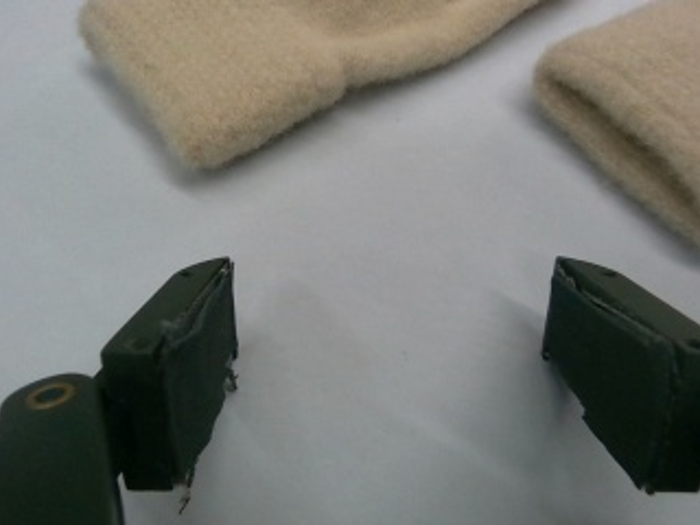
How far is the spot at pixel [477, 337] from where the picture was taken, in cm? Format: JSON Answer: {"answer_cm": 11.0}
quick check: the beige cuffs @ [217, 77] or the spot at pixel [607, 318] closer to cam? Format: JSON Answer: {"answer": "spot at pixel [607, 318]"}
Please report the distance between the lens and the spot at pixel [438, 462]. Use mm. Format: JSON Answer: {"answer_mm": 97}
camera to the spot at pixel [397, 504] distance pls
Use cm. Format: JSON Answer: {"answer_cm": 9.4}
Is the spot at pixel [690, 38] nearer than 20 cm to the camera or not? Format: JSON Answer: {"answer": true}
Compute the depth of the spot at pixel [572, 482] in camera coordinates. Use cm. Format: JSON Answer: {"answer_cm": 9.5}
